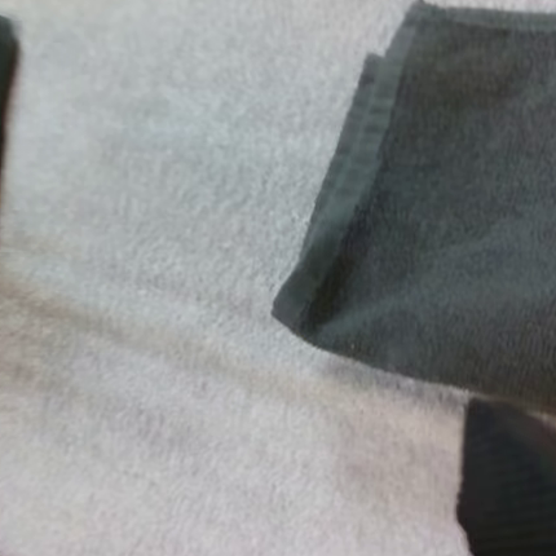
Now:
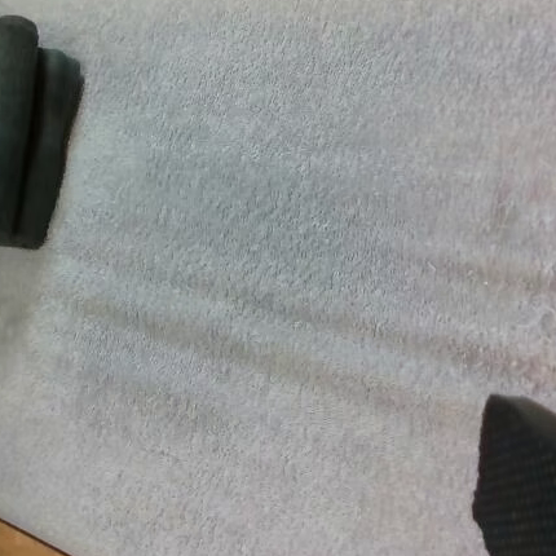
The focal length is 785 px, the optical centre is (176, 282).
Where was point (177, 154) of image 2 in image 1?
[134, 133]
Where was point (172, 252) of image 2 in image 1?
[135, 248]
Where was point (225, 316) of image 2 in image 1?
[198, 323]
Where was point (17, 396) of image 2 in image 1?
out of view
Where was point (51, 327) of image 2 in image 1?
[6, 331]
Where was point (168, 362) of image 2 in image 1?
[138, 373]
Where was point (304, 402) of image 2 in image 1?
[291, 423]
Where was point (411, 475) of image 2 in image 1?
[414, 508]
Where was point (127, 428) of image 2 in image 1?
[97, 446]
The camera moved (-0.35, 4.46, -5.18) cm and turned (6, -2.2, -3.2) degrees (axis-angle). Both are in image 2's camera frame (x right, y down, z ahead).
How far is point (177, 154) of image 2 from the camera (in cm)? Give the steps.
Same point in image 1: (134, 133)
Lens distortion: small
With the camera's turn undone = (134, 133) rotated by (-6, 2.2, 3.2) degrees = (171, 216)
Parallax in y = 216 - 154 = 62 px
Pixels from centre = 216 - 282 = -66 px
Depth = (focal length * move down - pixels from centre * move ahead) / parallax = (785 * 4.46 - (-66) * (-5.18)) / 62 = (3501.1 - 341.88) / 62 = 3159.22 / 62 = 51.0 cm
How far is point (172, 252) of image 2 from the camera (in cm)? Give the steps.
Same point in image 1: (135, 248)
Lens distortion: small
With the camera's turn undone = (135, 248) rotated by (-6, 2.2, 3.2) degrees = (165, 329)
Parallax in y = 329 - 252 = 77 px
Pixels from centre = 329 - 282 = 47 px
Depth = (focal length * move down - pixels from centre * move ahead) / parallax = (785 * 4.46 - 47 * (-5.18)) / 77 = (3501.1 - (-243.46)) / 77 = 3744.56 / 77 = 48.6 cm
